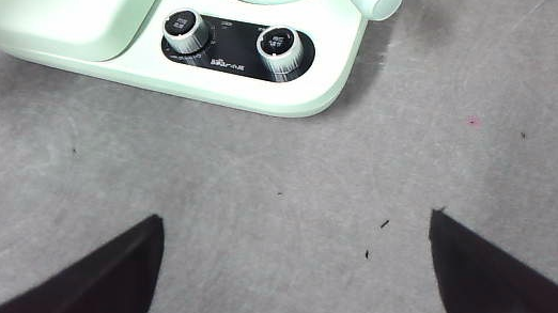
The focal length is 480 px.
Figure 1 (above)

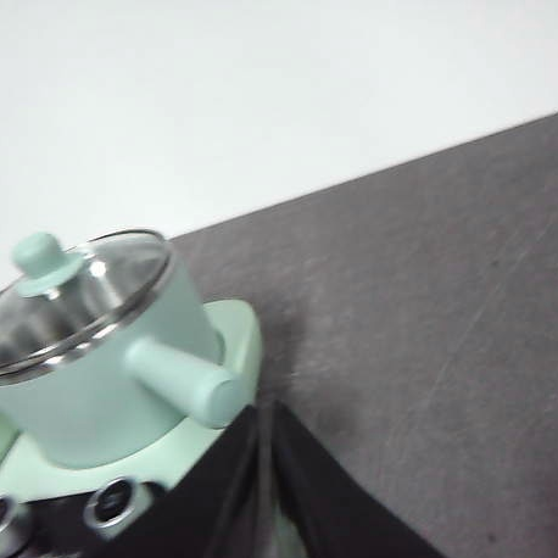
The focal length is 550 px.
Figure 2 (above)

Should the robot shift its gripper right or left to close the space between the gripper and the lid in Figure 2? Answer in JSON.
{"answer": "left"}
